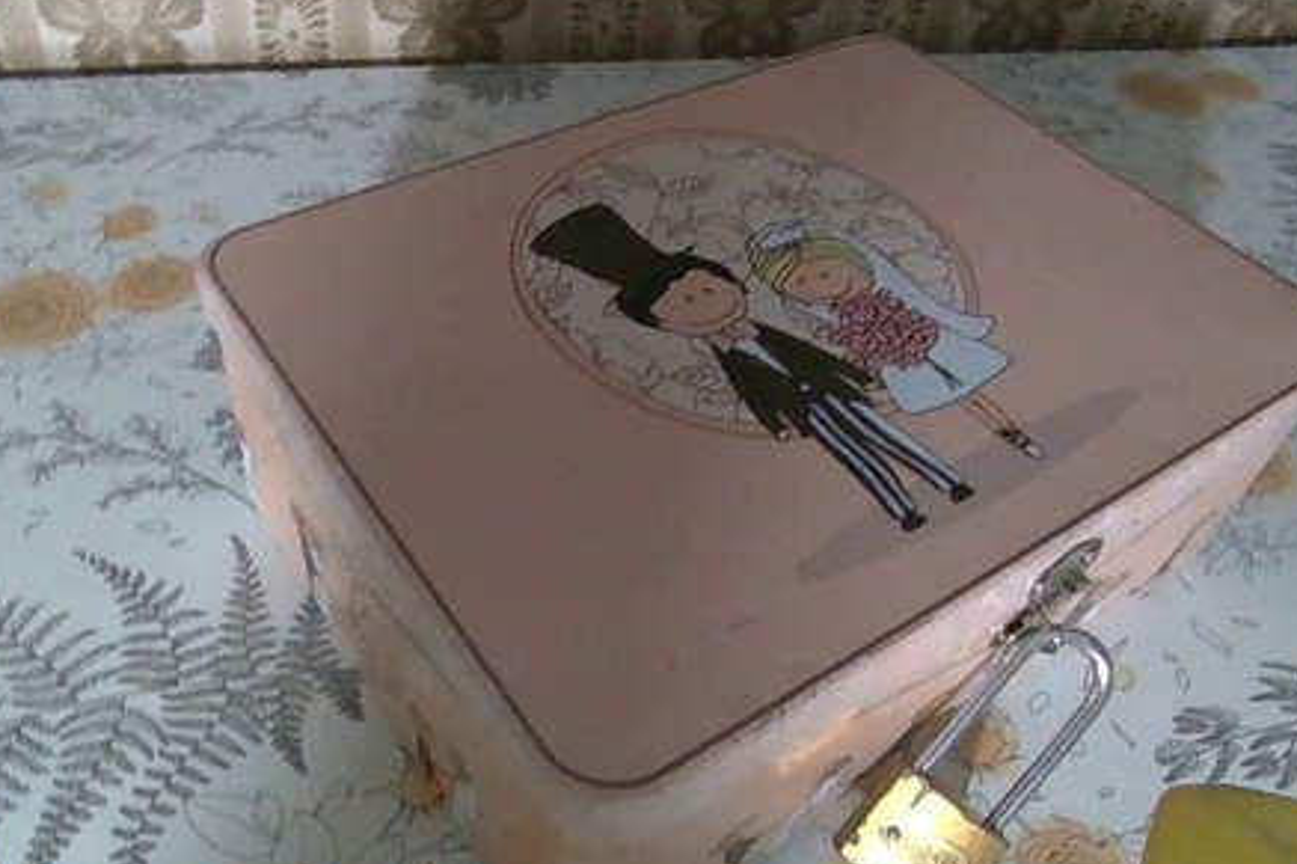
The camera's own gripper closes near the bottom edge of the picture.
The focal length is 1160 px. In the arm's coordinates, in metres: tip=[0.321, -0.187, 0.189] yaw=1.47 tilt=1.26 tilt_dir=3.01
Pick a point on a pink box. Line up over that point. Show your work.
Pink box: at (770, 464)
Where the gripper would land: below the image
Offset right in the image ≈ 0.052 m
Offset up in the image ≈ 0.128 m
Image right, in the arm's axes = (cos(yaw), sin(yaw)) = (cos(1.47), sin(1.47)) = (0.101, 0.995)
Image up, in the arm's axes = (-sin(yaw), cos(yaw)) = (-0.995, 0.101)
Move = offset right × image right + offset up × image up = 0.052 × (0.101, 0.995) + 0.128 × (-0.995, 0.101) = (-0.122, 0.065) m
New position = tip + move = (0.321, -0.187) + (-0.122, 0.065) = (0.199, -0.122) m
Distance to move = √((-0.122)² + 0.065²) = 0.138 m
Lined up already (within 0.02 m)? 0.138 ≥ 0.02, so no
